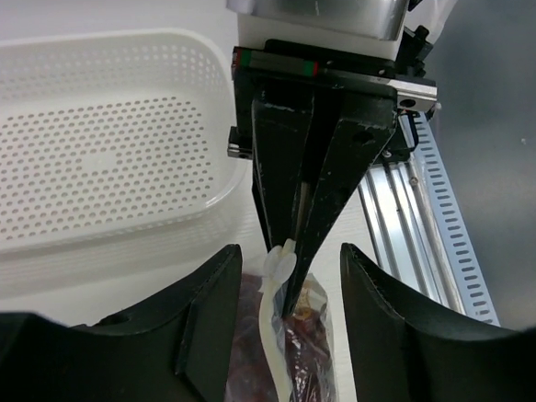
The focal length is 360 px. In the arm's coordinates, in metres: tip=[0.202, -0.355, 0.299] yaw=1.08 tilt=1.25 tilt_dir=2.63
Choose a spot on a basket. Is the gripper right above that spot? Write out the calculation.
Basket: at (109, 124)
Spot straight below the gripper: (285, 265)
Offset right in the picture ≈ -0.216 m
Offset up in the picture ≈ 0.233 m
Picture right, in the arm's axes = (cos(yaw), sin(yaw)) = (cos(1.08), sin(1.08)) = (0.471, 0.882)
Picture up, in the arm's axes = (-sin(yaw), cos(yaw)) = (-0.882, 0.471)
Move = offset right · picture right + offset up · picture up = -0.216 · (0.471, 0.882) + 0.233 · (-0.882, 0.471) = (-0.307, -0.081) m
New position = tip + move = (0.202, -0.355) + (-0.307, -0.081) = (-0.105, -0.436) m
Distance to move = √((-0.307)² + (-0.081)²) = 0.318 m
Lined up (within 0.02 m)? 0.318 ≥ 0.02, so no
